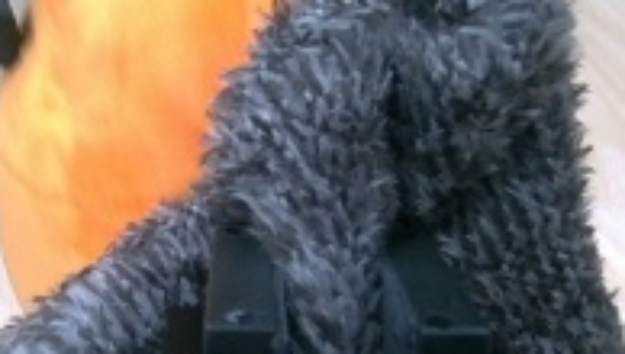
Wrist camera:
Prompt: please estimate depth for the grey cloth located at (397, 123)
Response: 8.7 cm

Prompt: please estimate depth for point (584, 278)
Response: 9.7 cm

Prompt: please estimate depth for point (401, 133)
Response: 8.8 cm

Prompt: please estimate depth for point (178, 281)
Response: 8.7 cm

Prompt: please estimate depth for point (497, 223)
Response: 9.2 cm

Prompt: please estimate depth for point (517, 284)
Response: 9.4 cm

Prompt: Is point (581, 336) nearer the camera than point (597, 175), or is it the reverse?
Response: Point (581, 336)

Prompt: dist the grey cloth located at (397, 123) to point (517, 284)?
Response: 2.7 cm

